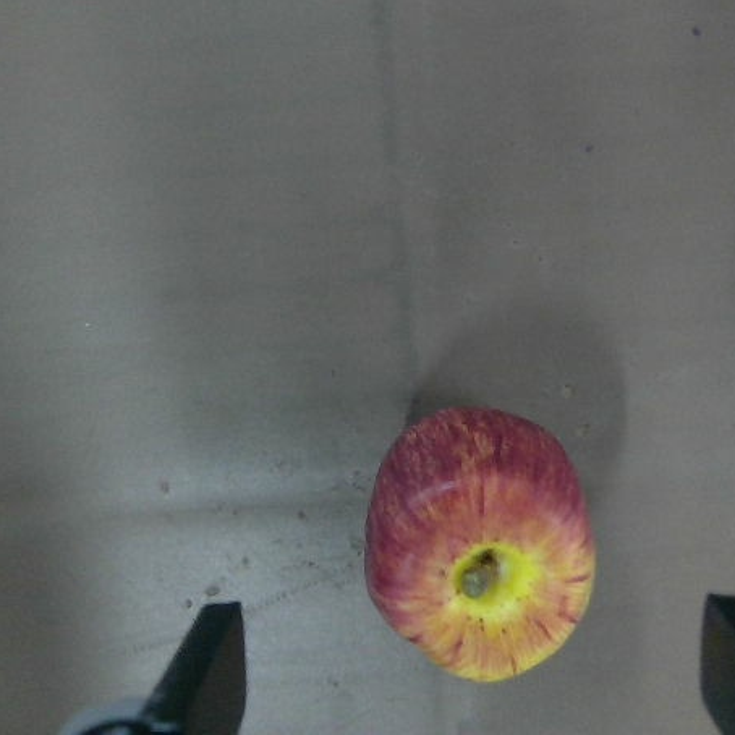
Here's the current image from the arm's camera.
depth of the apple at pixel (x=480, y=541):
0.184 metres.
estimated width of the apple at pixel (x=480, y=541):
0.058 metres.
